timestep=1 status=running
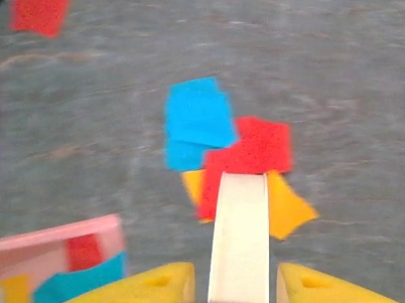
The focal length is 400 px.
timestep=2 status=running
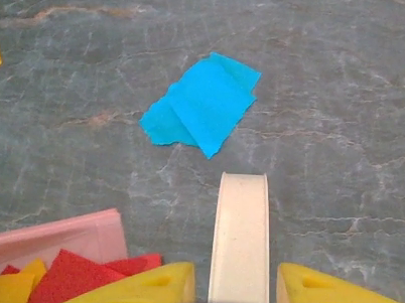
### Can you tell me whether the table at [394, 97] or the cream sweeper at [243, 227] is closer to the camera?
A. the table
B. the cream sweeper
B

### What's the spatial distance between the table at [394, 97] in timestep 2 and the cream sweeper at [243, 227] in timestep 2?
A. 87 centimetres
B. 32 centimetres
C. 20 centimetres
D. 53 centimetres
C

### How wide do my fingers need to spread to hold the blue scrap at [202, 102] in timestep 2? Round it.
6 centimetres

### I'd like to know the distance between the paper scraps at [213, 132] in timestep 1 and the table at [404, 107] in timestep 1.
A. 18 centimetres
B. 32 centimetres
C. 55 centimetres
A

